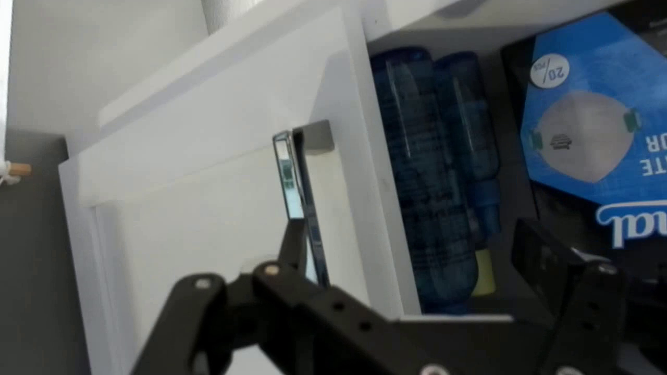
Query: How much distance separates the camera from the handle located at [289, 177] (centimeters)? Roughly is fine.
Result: 18 cm
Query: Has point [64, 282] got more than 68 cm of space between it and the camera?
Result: nope
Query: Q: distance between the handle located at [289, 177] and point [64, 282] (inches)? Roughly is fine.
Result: 15 in
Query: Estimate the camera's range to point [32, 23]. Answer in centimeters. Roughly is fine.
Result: 44 cm
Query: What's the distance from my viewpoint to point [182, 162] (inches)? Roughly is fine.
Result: 11 in
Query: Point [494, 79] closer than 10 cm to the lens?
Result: nope
